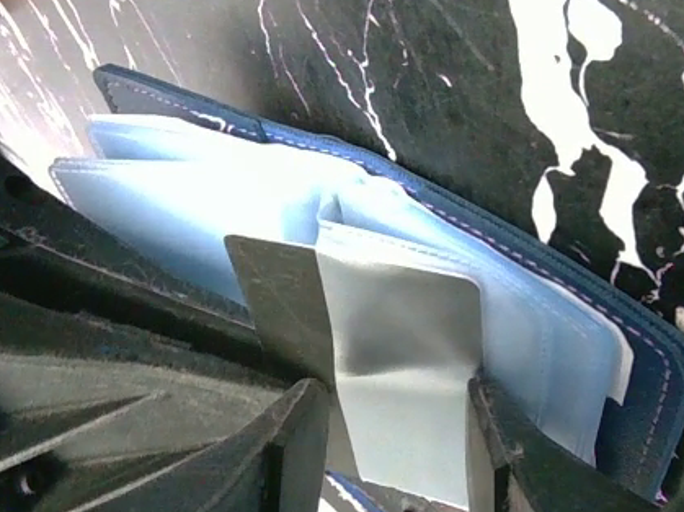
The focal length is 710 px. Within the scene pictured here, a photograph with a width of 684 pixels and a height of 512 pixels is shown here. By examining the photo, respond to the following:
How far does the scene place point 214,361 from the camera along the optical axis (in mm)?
159

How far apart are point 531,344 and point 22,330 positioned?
3.90 inches

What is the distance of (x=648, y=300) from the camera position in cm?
10.0

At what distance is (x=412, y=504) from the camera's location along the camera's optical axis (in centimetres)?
27.1

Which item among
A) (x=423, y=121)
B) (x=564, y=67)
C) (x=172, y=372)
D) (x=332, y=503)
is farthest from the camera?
(x=332, y=503)

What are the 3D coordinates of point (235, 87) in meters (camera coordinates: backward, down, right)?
(-0.176, -0.040, -0.024)

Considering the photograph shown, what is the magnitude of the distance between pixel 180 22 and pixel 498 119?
0.104 meters

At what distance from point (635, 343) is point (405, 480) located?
0.299 ft

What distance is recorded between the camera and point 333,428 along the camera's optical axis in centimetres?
17.1

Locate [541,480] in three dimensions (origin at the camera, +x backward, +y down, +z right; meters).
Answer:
(-0.084, 0.028, 0.025)

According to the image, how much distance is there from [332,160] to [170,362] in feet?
0.178

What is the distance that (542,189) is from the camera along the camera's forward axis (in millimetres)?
106

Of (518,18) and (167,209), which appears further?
(167,209)

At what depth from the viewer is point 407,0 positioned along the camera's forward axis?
0.108 m

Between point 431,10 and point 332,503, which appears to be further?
point 332,503

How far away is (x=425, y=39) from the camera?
0.360 ft

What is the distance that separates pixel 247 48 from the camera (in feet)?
0.523

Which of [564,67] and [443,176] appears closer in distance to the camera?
[564,67]

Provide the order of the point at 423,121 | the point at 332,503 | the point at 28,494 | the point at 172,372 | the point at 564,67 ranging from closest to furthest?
the point at 564,67, the point at 423,121, the point at 172,372, the point at 28,494, the point at 332,503

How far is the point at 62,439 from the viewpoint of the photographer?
0.161m

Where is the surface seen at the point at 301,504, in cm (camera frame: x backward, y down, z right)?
(-11.9, 4.2, -0.7)

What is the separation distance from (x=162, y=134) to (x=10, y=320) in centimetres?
5.0
